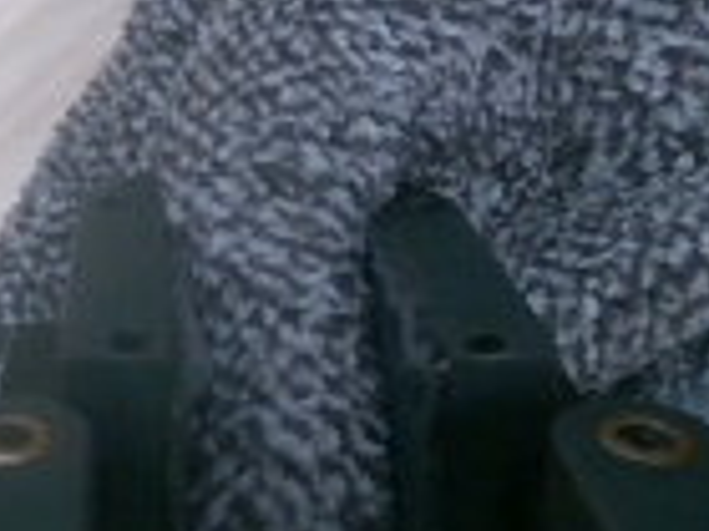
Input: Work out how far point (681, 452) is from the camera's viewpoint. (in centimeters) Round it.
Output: 7 centimeters.
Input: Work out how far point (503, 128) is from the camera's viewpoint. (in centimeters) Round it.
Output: 10 centimeters.
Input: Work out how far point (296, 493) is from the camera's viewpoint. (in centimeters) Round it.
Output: 8 centimeters.
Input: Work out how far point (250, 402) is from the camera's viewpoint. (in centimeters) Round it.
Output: 9 centimeters.
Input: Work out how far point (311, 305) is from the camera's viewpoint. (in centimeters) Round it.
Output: 9 centimeters.
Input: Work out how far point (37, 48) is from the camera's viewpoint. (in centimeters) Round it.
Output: 14 centimeters.
